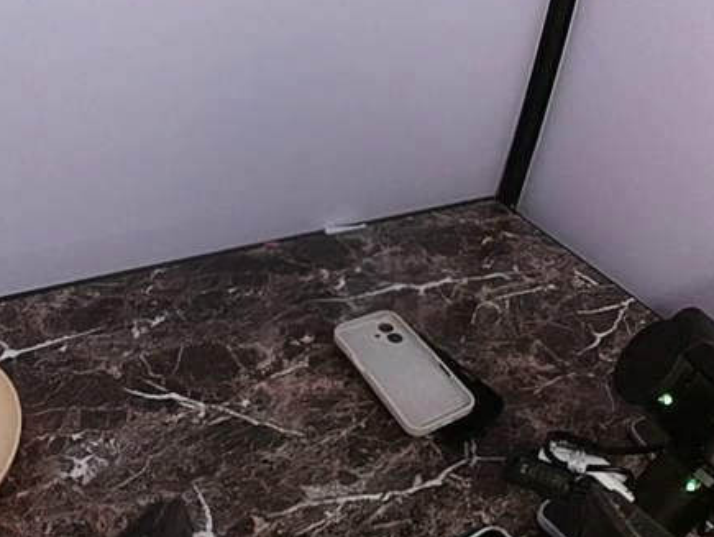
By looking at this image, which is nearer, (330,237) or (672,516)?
(672,516)

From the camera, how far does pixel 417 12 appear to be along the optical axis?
0.672m

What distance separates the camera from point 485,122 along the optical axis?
2.807ft

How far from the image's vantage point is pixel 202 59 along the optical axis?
1.837ft

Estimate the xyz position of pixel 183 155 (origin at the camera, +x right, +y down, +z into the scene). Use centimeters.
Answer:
(-19.8, -12.6, 61.1)

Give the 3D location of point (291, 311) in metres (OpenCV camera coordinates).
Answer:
(-0.071, 0.047, 0.611)

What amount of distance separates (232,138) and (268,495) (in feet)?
1.308

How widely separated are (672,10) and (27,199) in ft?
2.788

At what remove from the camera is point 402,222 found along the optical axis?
0.812 m

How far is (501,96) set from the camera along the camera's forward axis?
84.4 cm

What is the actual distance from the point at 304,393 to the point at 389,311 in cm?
16.4

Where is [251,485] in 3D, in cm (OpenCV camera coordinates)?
(-8.5, 17.4, 42.7)

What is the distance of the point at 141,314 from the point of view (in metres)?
0.567

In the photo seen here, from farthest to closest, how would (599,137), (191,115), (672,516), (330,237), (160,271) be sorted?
(599,137)
(330,237)
(160,271)
(191,115)
(672,516)

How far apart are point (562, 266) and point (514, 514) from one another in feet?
1.423

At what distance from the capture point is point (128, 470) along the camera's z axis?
1.356ft

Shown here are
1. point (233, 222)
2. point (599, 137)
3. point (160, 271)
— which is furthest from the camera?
point (599, 137)

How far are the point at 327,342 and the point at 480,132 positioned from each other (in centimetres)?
46.4

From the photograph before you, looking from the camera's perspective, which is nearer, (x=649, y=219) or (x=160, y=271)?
(x=160, y=271)

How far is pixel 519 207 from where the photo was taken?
981 millimetres

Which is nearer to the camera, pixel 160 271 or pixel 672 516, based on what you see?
pixel 672 516

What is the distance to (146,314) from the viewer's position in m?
0.568

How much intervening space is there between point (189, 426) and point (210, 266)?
0.783 feet
